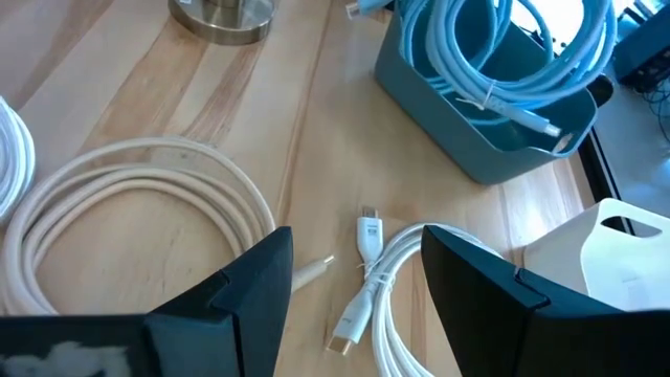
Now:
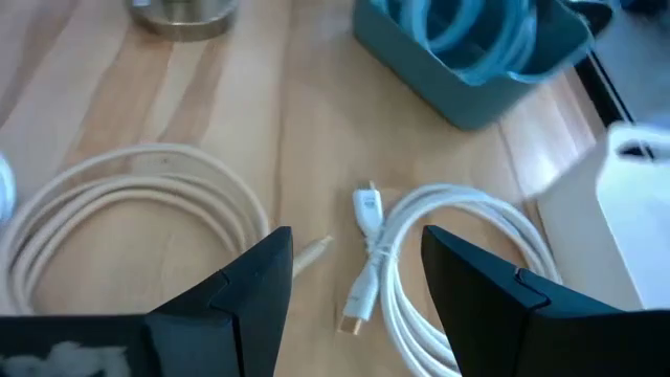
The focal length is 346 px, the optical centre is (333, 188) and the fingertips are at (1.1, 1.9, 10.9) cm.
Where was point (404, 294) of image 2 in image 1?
[393, 324]
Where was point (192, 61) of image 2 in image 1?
[222, 64]
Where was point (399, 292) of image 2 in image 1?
[389, 321]
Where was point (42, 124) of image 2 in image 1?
[71, 101]
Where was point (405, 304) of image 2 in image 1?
[393, 334]
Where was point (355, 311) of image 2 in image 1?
[346, 332]
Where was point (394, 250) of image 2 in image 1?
[389, 279]
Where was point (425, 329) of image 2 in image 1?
[408, 361]
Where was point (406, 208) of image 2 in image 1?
[405, 241]
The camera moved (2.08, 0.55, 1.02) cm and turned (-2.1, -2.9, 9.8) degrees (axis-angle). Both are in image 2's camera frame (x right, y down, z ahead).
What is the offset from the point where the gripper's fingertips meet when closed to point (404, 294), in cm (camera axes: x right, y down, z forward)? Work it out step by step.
In image 1: (393, 324)
Lens distortion: small
With the camera's turn undone = (393, 324) rotated by (2.1, 2.9, -9.8) degrees = (432, 298)
Disparity in x = 432 - 404 = 28 px
Pixels from centre = 432 - 333 = 99 px
Depth = (focal length * move right - pixels from centre * move ahead) / disparity = (346 * 2.08 - 99 * 1.02) / 28 = (719.68 - 100.98) / 28 = 618.7 / 28 = 22.1 cm
Right of the camera = (x - centre x) * depth / focal length = (404 - 333) * 22.1 / 346 = 4.5 cm
Down from the camera = (y - centre y) * depth / focal length = (294 - 188) * 22.1 / 346 = 6.8 cm
Offset = (right, down, depth) - fingertips = (4.5, 6.8, 22.1) - (1.1, 1.9, 10.9) = (3.4, 4.9, 11.2) cm
Would closing now pinch that exact spot? no
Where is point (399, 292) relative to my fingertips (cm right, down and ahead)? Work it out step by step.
In image 1: (389, 321)
Lens distortion: small
With the camera's turn undone = (389, 321) rotated by (2.1, 2.9, -9.8) degrees = (427, 295)
Disparity in x = 427 - 399 = 28 px
Pixels from centre = 427 - 333 = 94 px
Depth = (focal length * move right - pixels from centre * move ahead) / disparity = (346 * 2.08 - 94 * 1.02) / 28 = (719.68 - 95.88) / 28 = 623.8 / 28 = 22.3 cm
Right of the camera = (x - centre x) * depth / focal length = (399 - 333) * 22.3 / 346 = 4.3 cm
Down from the camera = (y - centre y) * depth / focal length = (292 - 188) * 22.3 / 346 = 6.7 cm
Offset = (right, down, depth) - fingertips = (4.3, 6.7, 22.3) - (1.1, 1.9, 10.9) = (3.2, 4.8, 11.4) cm
Would closing now pinch that exact spot? no
